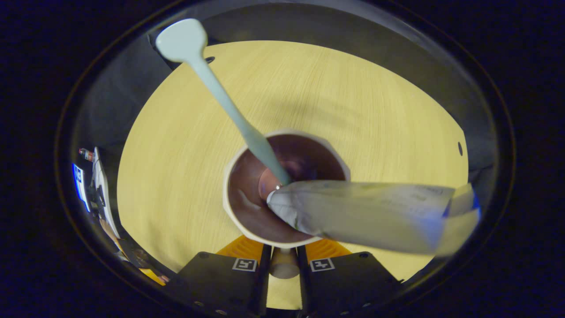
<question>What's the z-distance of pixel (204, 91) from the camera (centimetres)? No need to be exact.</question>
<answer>Depth: 22 centimetres.</answer>
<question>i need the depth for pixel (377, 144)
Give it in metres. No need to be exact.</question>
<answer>0.20 metres, roughly.</answer>
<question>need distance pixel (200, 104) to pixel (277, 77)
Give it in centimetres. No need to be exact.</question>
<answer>roughly 16 centimetres</answer>
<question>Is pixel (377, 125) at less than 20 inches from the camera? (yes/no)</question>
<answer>Yes.</answer>
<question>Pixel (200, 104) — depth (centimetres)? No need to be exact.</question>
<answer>About 21 centimetres.</answer>
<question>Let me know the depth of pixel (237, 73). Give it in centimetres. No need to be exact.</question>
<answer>Maybe 22 centimetres.</answer>
